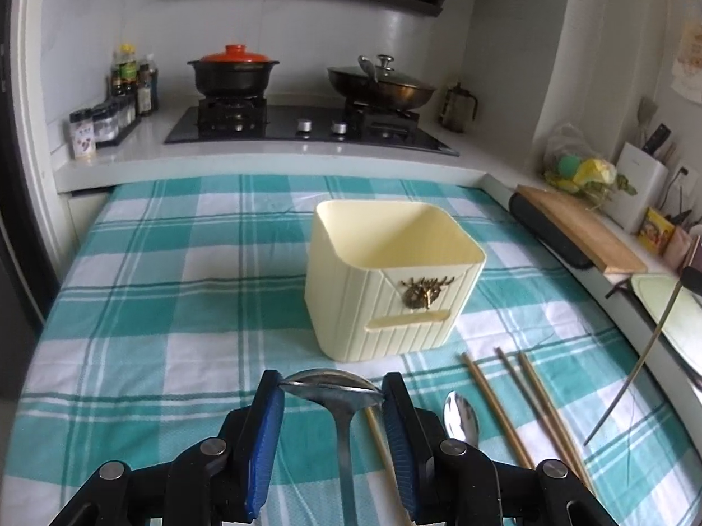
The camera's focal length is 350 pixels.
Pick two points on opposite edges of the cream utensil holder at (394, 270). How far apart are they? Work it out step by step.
True size ≈ 17.8 cm
Edges: (392, 354), (397, 201)
Apparent size = sqrt((397 - 392)^2 + (354 - 201)^2) = 153 px
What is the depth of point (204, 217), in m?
0.55
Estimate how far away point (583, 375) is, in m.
0.38
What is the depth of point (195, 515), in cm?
5.5
